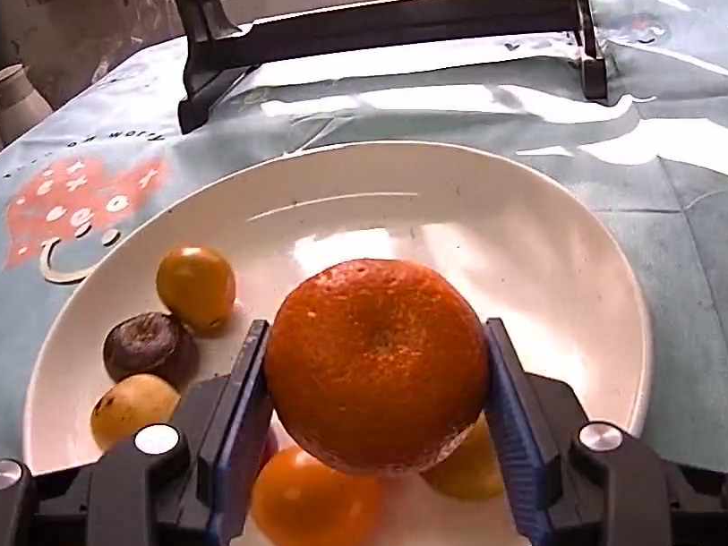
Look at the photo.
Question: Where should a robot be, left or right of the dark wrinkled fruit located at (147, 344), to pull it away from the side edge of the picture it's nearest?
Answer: right

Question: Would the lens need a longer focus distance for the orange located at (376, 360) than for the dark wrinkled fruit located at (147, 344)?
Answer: no

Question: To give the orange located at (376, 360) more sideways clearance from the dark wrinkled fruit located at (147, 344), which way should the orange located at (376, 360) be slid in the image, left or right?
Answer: right

